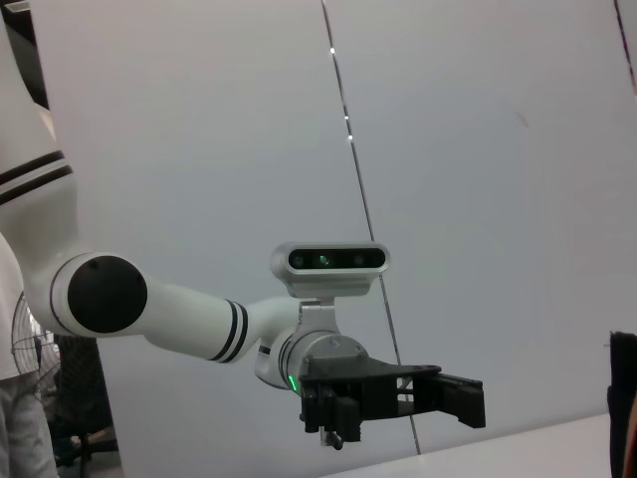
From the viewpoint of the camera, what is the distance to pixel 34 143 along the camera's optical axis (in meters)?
0.514

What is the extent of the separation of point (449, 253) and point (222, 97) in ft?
1.245

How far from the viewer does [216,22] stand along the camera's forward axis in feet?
2.720

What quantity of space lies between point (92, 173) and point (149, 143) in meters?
0.087

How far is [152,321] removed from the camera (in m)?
0.504

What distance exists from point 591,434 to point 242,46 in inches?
27.24

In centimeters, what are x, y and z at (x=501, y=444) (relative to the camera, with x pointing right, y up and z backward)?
(23.6, -27.4, -81.6)

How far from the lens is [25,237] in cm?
50.9

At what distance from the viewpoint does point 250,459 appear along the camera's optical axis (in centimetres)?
83.2

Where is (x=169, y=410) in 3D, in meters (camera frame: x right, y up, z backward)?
(-0.213, -0.233, -0.829)

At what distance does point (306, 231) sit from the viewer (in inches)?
32.66

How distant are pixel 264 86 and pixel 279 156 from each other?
9.9 centimetres

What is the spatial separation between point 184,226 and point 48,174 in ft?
1.041

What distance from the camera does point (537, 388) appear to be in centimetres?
84.3

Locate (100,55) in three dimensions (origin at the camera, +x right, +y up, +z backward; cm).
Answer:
(-30.6, 25.2, -82.6)

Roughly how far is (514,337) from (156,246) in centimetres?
50.8

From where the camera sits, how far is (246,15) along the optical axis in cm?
82.9

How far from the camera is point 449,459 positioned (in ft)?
2.635
